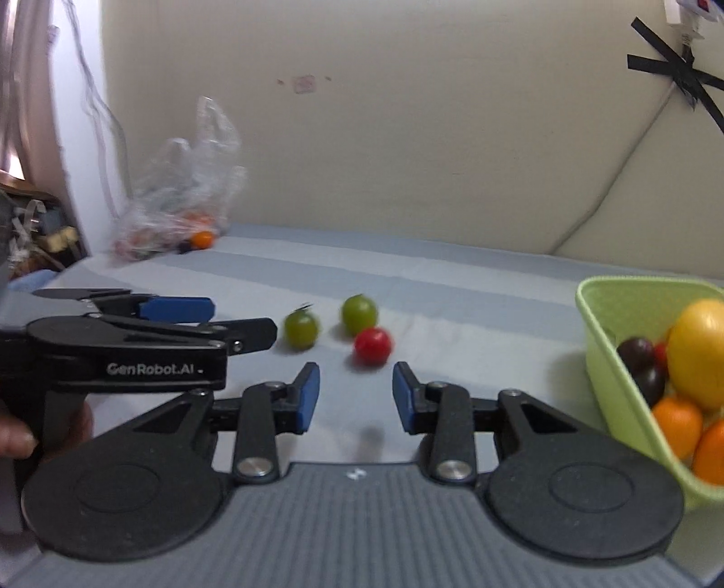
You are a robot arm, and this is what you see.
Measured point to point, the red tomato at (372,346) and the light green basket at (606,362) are 0.140 m apart.
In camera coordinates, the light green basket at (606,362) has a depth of 0.133 m.
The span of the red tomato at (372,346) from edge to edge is 0.025 m.
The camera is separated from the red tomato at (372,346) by 0.211 m.
